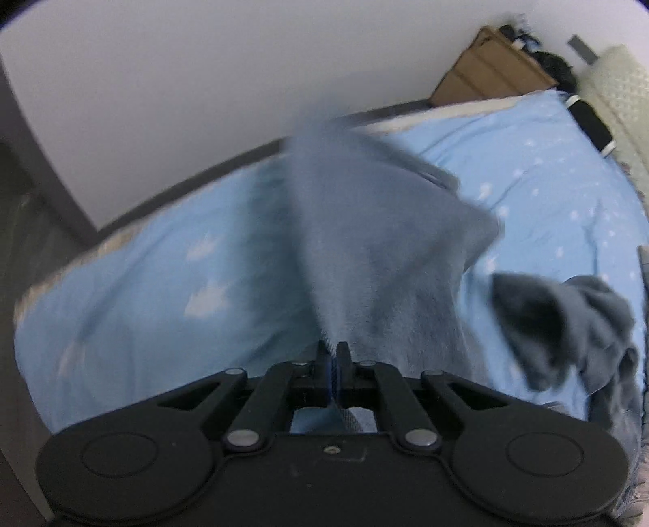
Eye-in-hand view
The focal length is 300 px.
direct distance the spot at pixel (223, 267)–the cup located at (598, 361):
Not found.
estimated depth of the spot at pixel (542, 114):
24in.
estimated depth of the spot at pixel (483, 94):
42in.
